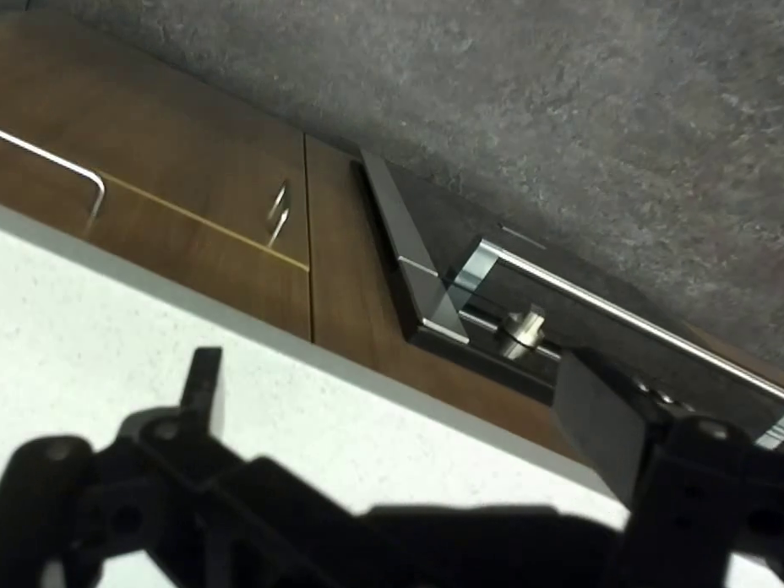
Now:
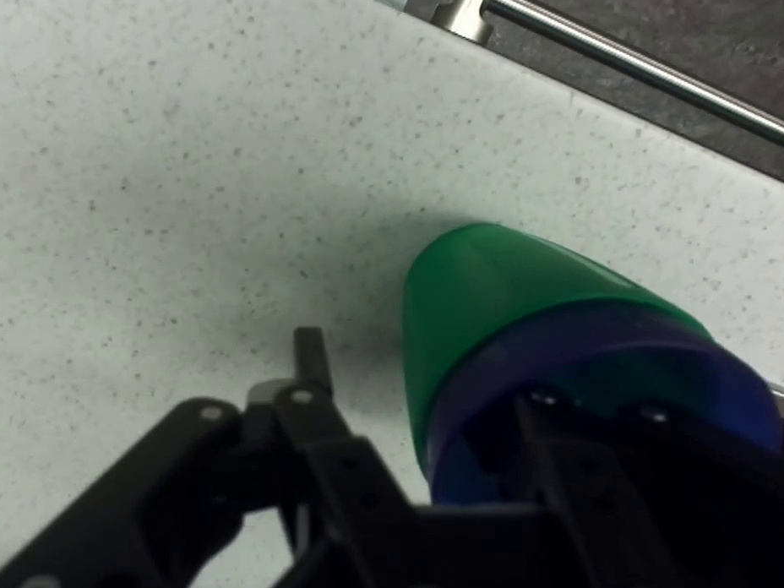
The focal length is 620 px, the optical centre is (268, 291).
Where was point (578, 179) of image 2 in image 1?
hidden
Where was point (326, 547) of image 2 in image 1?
on the gripper
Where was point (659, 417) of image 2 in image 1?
on the gripper
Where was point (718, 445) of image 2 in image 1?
on the gripper
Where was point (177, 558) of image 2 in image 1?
on the gripper
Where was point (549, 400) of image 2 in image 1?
on the gripper
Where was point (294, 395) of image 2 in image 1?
on the gripper
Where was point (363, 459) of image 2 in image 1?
on the gripper
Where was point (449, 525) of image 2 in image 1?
on the gripper
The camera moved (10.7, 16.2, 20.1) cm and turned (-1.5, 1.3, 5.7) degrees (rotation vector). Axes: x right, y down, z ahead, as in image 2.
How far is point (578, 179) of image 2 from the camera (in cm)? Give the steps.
Match in image 1: hidden, so can't triangulate
Depth ~ 21.3 cm
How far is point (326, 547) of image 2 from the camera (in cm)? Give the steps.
Match in image 1: it moves with the camera, so can't triangulate
Depth ~ 8.7 cm
